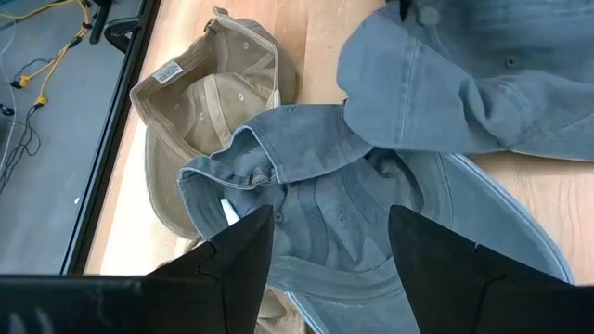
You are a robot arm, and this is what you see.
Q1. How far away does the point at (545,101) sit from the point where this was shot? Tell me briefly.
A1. It's roughly 19.9 cm from the lens.

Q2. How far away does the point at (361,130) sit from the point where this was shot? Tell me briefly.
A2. It's roughly 22.7 cm from the lens.

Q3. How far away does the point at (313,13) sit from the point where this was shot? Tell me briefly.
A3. It's roughly 37.9 cm from the lens.

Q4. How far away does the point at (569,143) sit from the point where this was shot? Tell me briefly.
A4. It's roughly 21.1 cm from the lens.

